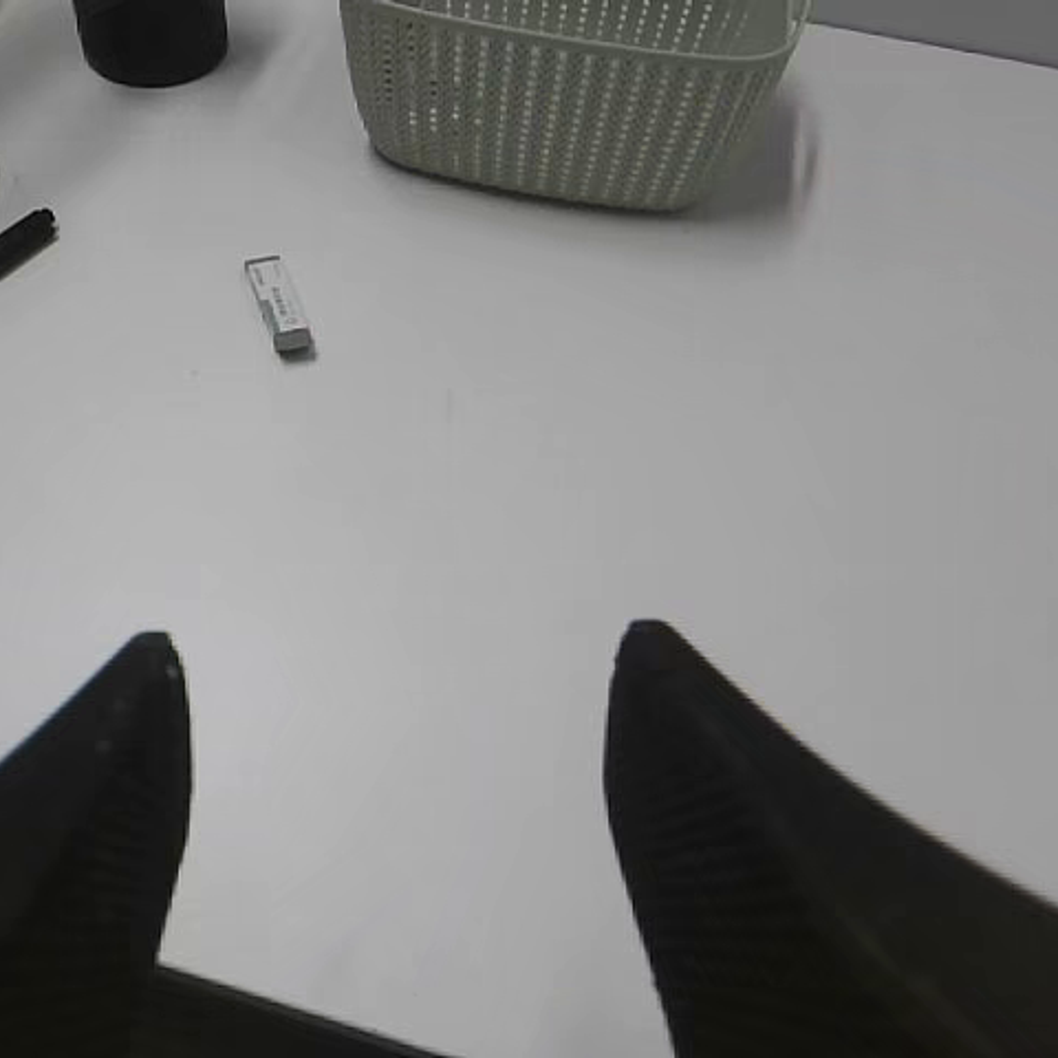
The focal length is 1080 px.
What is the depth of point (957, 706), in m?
0.373
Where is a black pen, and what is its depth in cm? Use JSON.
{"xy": [18, 243], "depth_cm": 47.9}
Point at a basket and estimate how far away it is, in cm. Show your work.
Pixel: (620, 104)
Edges: (358, 104), (761, 104)
Span in the image = 761 - 358 = 403 px
Physical span ≈ 18.1 cm
Depth = focal length * physical span / span in the image = 1080 * 18.1 / 403 = 48.5 cm
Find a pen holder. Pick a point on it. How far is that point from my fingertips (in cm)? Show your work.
Where the fingertips would meet: pixel (406, 716), depth ≈ 12.1 cm
Pen holder: pixel (139, 42), depth ≈ 55.4 cm
Forward = object depth - fingertip depth = 55.4 - 12.1 = 43.3 cm
Right of the fingertips ≈ -14.0 cm
Down from the fingertips ≈ -25.2 cm
Distance = sqrt(forward^2 + right^2 + down^2) = sqrt(43.3^2 + (-14.0)^2 + (-25.2)^2) = 52.0 cm
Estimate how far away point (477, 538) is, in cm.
40.6
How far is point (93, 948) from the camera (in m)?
0.087
